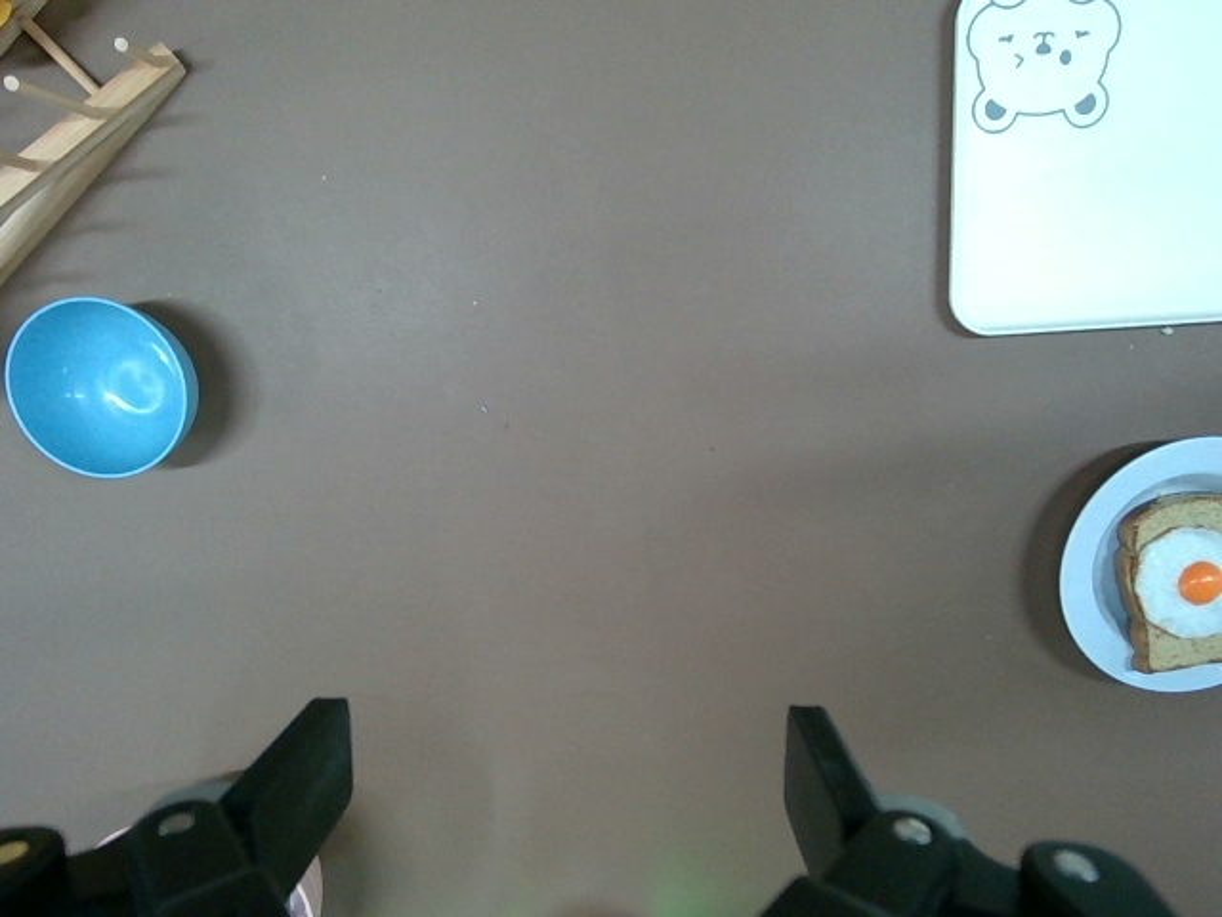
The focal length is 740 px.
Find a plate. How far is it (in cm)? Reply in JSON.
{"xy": [1186, 467], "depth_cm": 59.5}
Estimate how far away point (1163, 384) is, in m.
0.608
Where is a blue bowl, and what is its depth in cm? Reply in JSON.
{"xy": [104, 386], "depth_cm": 58.5}
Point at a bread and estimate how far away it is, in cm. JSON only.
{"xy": [1159, 650], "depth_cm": 60.7}
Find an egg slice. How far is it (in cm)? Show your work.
Position in the image: (1177, 583)
Edges: (1178, 528), (1178, 635)
Size in the image = 635 - 528 = 107 px
Real size ≈ 8.8 cm
Depth = focal length · real size / size in the image = 740 · 8.8 / 107 = 60.9 cm
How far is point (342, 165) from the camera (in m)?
0.569
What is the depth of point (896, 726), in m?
0.664
